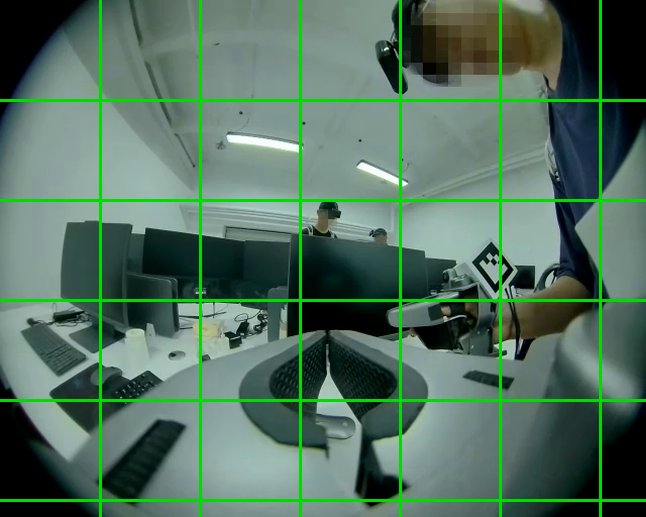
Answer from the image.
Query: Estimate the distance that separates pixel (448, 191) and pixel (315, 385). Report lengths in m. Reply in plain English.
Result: Roughly 3.93 meters.
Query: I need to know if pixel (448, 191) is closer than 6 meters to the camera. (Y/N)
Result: Y
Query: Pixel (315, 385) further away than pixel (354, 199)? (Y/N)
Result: N
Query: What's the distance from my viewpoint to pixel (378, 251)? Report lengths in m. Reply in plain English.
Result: It's about 0.48 meters away.
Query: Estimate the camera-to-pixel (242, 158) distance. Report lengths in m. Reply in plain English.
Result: About 2.73 meters from the camera.
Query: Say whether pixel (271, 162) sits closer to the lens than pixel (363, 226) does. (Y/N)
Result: Y
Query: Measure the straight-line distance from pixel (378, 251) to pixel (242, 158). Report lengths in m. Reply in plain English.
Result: Best guess: 3.64 meters.
